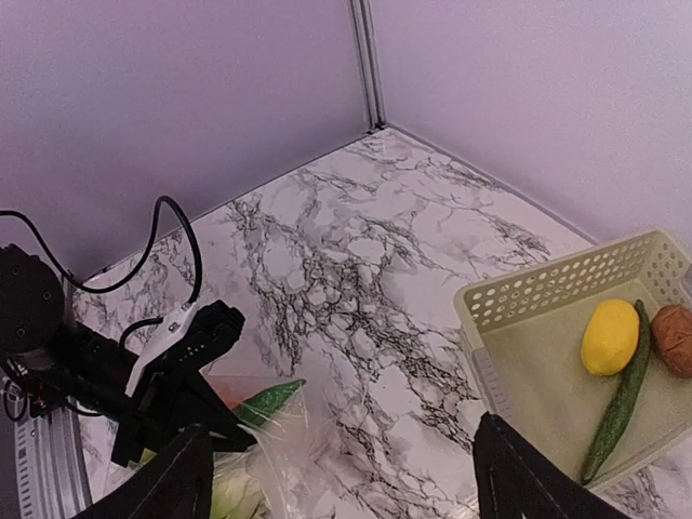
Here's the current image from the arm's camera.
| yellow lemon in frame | YES |
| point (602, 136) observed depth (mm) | 369 |
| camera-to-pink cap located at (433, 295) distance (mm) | pink cap not found |
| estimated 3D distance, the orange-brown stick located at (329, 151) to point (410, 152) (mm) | no orange-brown stick visible |
